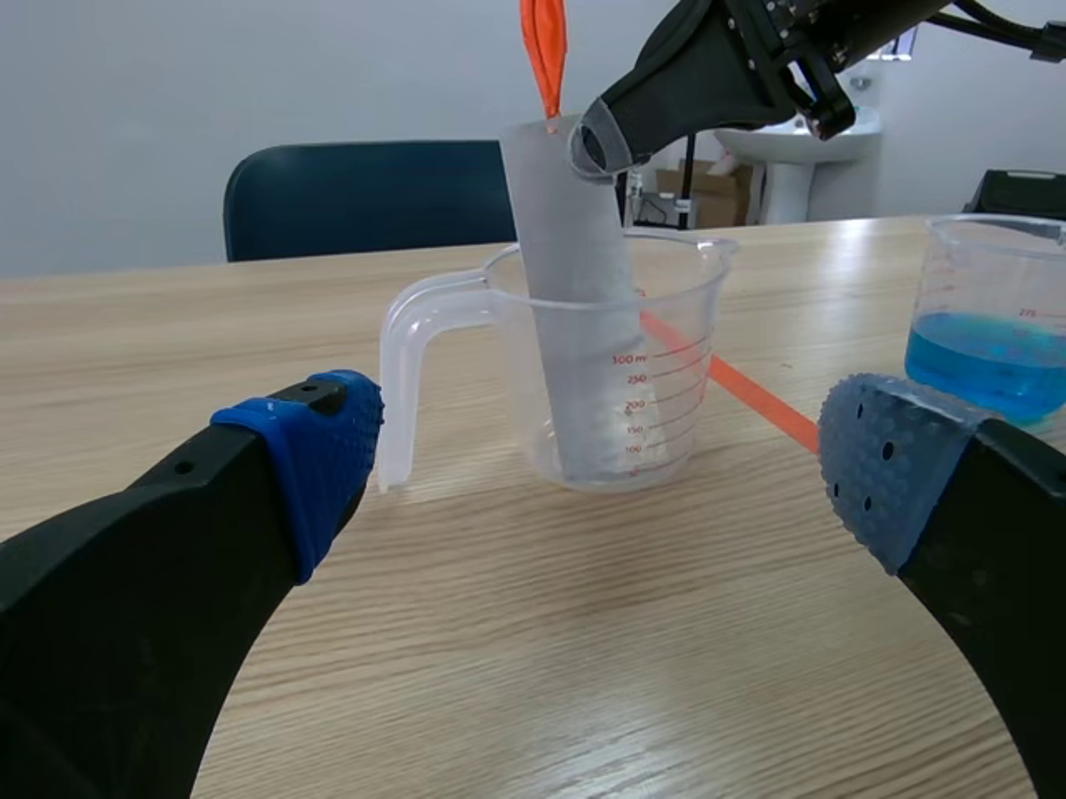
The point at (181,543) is 10.2 cm above the table.
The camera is 15.2 cm above the table.
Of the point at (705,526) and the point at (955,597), the point at (705,526) is lower.
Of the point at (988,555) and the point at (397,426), the point at (397,426) is lower.
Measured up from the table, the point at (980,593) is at 9.4 cm.
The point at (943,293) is 6.1 cm above the table.
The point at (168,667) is 8.9 cm above the table.
